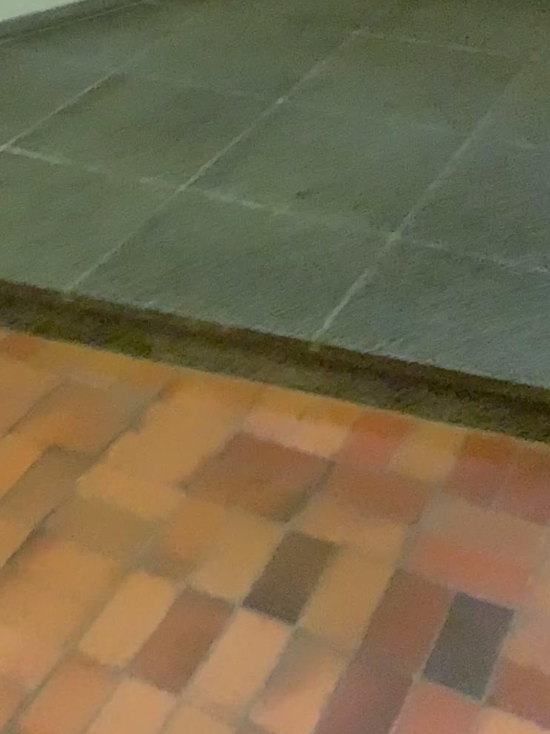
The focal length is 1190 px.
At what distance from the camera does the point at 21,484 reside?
7.38 feet

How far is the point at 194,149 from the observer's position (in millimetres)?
3035

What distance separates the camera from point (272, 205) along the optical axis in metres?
2.80

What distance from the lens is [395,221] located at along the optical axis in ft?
8.99

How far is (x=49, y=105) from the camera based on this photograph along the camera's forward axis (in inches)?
128

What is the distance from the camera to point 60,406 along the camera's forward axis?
8.00ft

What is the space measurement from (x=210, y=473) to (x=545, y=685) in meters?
0.70

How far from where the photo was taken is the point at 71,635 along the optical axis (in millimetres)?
1960

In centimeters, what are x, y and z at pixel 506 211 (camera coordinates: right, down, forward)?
(53, -36, 279)

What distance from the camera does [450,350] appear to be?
2.36 meters

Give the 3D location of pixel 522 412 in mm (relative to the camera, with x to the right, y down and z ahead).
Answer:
(470, 83, 2334)

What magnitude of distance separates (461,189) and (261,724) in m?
1.49

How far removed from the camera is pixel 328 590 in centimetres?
205

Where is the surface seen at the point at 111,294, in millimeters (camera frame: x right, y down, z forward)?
(-348, -152, 2505)
